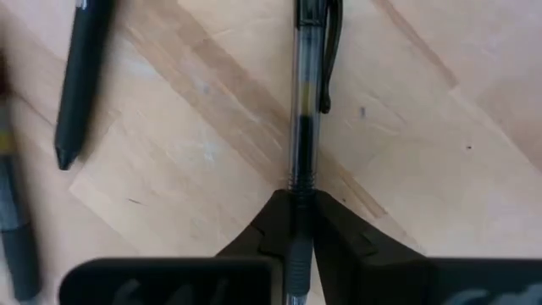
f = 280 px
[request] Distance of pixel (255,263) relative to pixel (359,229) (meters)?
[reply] 0.043 m.
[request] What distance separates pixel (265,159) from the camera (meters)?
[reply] 0.089 m.
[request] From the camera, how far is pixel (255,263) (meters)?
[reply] 0.035 m.
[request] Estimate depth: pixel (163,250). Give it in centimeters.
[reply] 10.2 cm.
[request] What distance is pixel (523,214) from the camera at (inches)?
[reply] 3.6 in.
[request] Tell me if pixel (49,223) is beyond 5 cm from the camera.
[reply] Yes.
